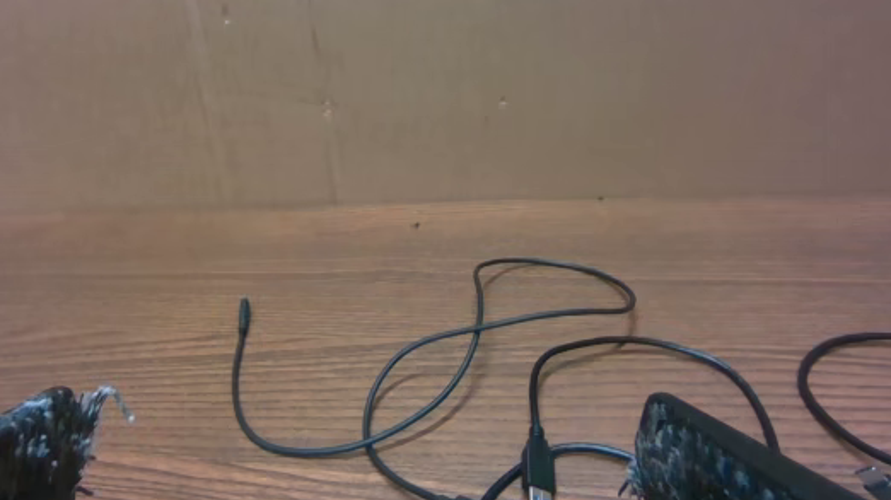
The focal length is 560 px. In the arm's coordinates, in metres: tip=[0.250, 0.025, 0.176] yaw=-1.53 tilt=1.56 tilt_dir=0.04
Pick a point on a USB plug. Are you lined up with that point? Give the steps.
USB plug: pixel (536, 483)
Going straight down, the gripper lands: below the image
Error right in the image ~ 0.067 m
Error up in the image ~ 0.124 m
Image right, in the arm's axes = (cos(yaw), sin(yaw)) = (cos(-1.53), sin(-1.53)) = (0.041, -0.999)
Image up, in the arm's axes = (-sin(yaw), cos(yaw)) = (0.999, 0.041)
Move = error right * image right + error up * image up = 0.067 * (0.041, -0.999) + 0.124 * (0.999, 0.041) = (0.127, -0.062) m
Goal = tip + move = (0.250, 0.025) + (0.127, -0.062) = (0.377, -0.037) m
Distance to move = sqrt(0.127**2 + (-0.062)**2) = 0.141 m
Lined up (within 0.02 m)? 0.141 >= 0.02, so no
